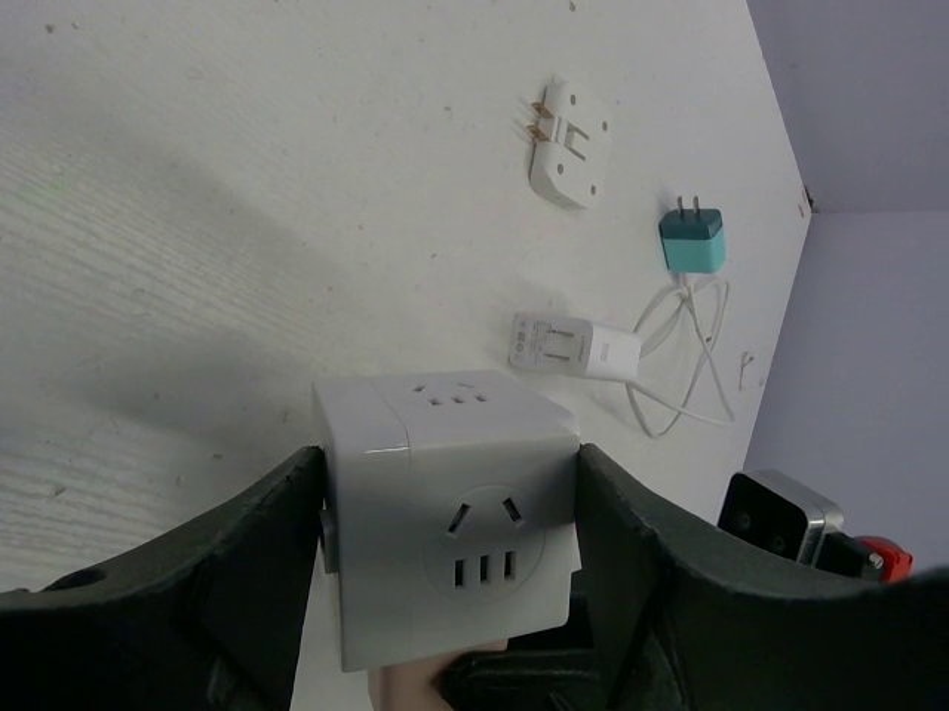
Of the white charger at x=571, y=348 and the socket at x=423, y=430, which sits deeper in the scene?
the white charger

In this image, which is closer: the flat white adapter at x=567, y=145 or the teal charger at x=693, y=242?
the flat white adapter

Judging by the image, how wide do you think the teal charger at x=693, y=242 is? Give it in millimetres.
47 mm

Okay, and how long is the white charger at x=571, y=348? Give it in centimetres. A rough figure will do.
8 cm

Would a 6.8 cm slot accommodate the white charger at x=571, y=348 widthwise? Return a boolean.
true

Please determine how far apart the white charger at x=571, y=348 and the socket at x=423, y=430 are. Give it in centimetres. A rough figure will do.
19 cm

